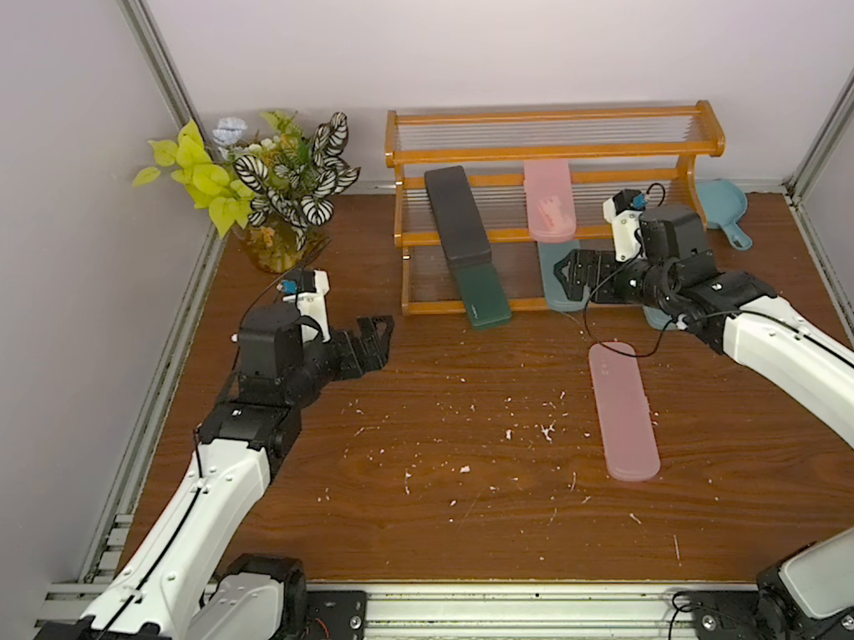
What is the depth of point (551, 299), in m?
1.018
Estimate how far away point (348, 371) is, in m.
0.745
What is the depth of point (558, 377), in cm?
96.8
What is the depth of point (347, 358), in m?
0.739
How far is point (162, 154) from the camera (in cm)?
96.2
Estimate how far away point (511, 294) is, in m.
1.066
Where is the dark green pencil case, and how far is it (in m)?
(485, 300), 1.030 m
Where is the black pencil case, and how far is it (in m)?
(465, 239), 0.942 m
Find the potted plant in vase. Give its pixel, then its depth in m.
(269, 189), 0.880 m
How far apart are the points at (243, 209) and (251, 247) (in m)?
0.200
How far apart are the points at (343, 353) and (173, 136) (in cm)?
48.8
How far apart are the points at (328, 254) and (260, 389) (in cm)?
52.8
